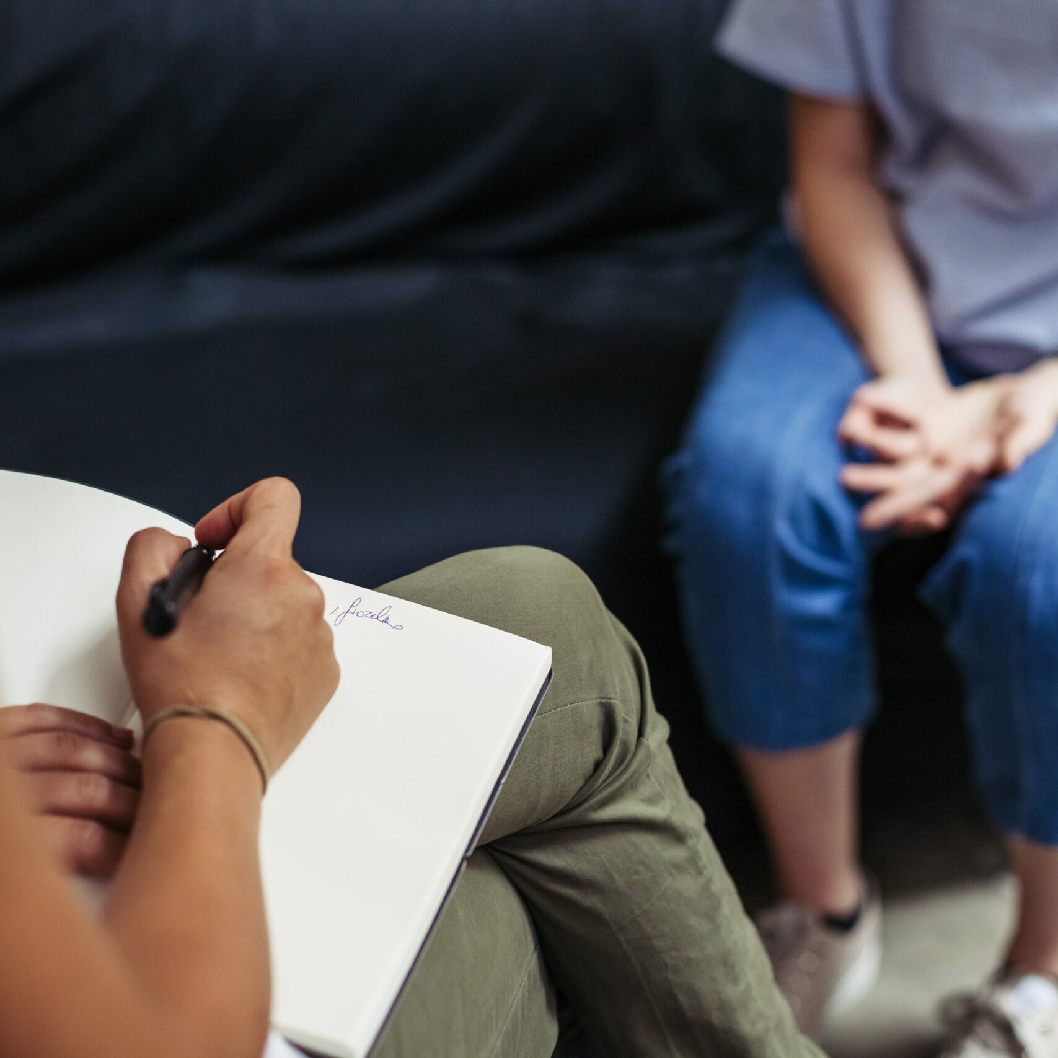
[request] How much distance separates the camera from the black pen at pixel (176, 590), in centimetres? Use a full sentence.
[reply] The depth of the black pen at pixel (176, 590) is 72.8 centimetres.
